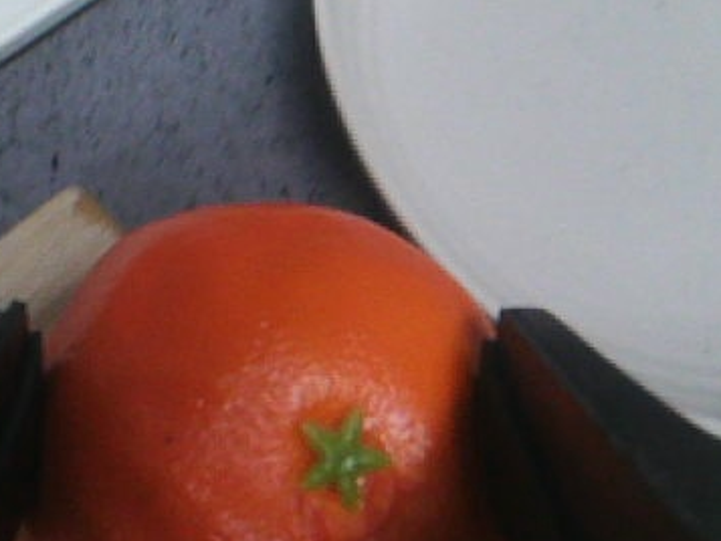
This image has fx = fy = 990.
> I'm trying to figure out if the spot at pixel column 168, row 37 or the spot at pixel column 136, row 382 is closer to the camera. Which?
the spot at pixel column 136, row 382
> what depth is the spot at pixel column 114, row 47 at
22.7 centimetres
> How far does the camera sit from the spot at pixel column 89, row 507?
10.9 centimetres
